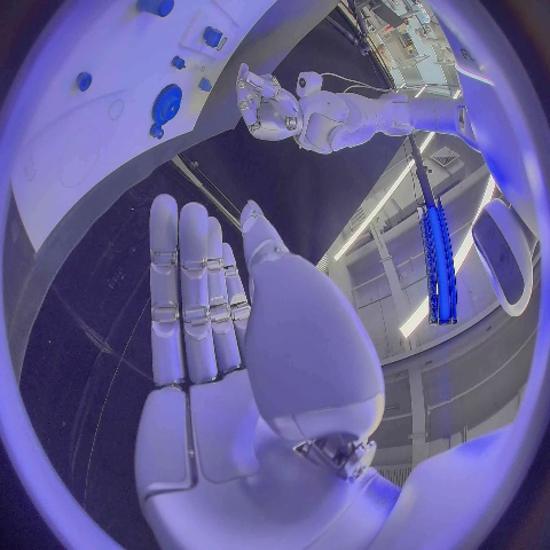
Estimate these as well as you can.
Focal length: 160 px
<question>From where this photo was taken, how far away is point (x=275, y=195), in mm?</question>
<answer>about 1167 mm</answer>
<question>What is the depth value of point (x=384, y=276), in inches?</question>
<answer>about 93.9 in</answer>
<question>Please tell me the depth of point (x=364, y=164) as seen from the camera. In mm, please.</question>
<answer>about 1086 mm</answer>
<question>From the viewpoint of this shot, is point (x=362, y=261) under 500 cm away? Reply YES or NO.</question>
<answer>YES</answer>
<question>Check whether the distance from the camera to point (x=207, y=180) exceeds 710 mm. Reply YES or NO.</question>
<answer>YES</answer>
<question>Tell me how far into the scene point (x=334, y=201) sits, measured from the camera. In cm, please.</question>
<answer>about 124.6 cm</answer>
